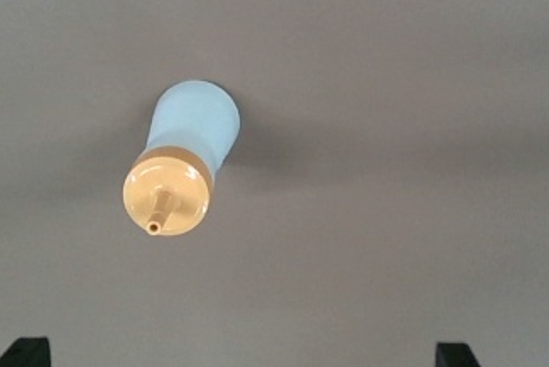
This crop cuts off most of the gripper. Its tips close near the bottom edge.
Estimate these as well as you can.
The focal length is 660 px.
claw alignment to the sauce @ column 186, row 151: left: 5 cm, up: 1 cm
the sauce @ column 186, row 151 distance from viewpoint: 40 cm
